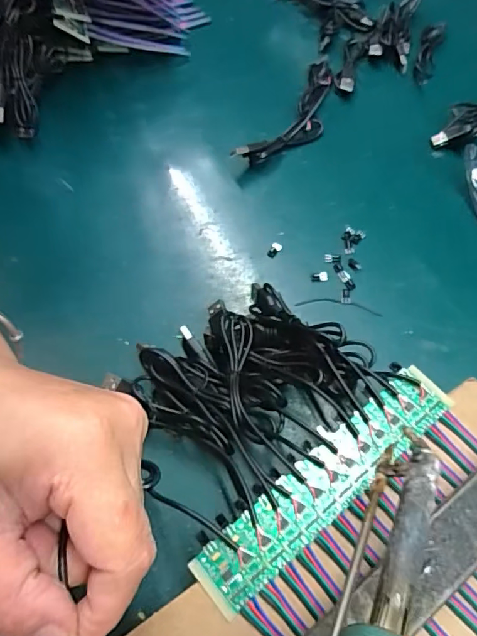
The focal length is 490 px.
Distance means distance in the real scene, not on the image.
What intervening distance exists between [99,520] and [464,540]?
169mm

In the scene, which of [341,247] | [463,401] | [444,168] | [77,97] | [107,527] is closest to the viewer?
[107,527]

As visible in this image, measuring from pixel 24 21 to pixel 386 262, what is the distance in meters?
0.354

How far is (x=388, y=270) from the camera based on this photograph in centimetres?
36.7

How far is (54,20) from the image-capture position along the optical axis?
450mm

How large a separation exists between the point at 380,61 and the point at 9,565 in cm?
51.7

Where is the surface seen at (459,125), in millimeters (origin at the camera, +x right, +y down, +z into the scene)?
(190, -165, 417)

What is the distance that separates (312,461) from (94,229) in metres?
0.260

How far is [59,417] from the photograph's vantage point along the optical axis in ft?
0.536

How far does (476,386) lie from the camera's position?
0.912ft

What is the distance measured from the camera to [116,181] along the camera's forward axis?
43.2cm

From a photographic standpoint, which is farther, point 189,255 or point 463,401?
point 189,255

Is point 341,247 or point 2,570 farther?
point 341,247

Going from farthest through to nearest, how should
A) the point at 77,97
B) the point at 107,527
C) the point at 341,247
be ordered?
the point at 77,97 > the point at 341,247 > the point at 107,527

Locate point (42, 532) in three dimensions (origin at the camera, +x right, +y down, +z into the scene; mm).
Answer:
(-72, 80, 185)

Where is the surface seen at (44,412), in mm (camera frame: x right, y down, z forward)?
(-63, 31, 165)

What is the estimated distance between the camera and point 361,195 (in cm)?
41.3

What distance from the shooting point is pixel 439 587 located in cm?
21.3

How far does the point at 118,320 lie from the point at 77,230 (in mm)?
98

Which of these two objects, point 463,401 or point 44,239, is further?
point 44,239

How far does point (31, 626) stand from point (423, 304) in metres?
0.300

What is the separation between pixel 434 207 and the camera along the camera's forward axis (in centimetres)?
39.8

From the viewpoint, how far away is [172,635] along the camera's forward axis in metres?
0.226
